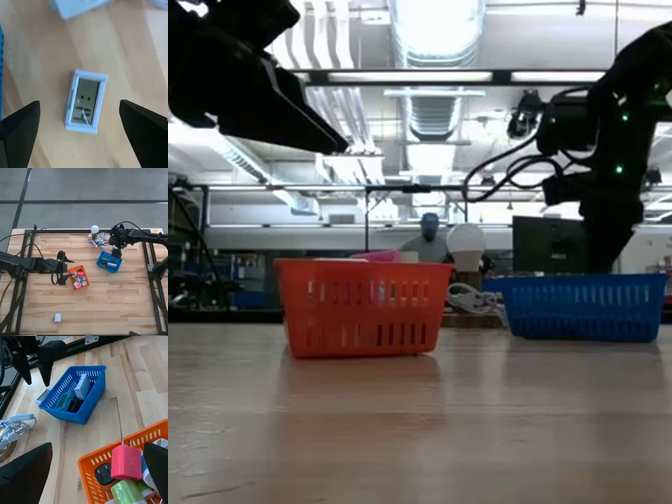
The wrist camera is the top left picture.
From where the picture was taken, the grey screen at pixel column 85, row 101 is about 16.6 cm away.
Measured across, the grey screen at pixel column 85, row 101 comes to 2.3 cm.
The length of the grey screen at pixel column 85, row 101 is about 4.8 cm.
